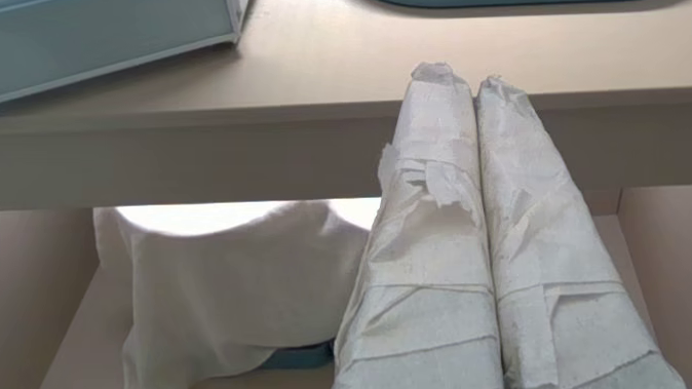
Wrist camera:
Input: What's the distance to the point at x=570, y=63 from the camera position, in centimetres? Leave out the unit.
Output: 47.7
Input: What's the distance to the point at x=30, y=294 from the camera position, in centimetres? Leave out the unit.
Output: 91.8
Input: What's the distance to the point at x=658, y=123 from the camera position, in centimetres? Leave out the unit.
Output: 46.8
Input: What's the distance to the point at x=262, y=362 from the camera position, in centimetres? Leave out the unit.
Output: 87.8
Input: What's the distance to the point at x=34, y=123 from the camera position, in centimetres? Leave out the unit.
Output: 51.5
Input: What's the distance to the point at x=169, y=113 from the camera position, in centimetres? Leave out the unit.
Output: 49.7
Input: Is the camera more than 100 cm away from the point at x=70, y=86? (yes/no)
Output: no
